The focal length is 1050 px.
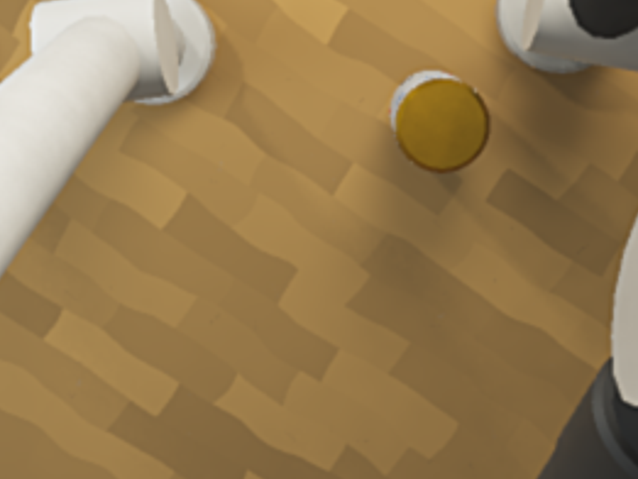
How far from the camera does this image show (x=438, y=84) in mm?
702

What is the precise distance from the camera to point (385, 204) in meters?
0.844

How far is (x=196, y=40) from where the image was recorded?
789 mm

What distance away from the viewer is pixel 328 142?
835mm
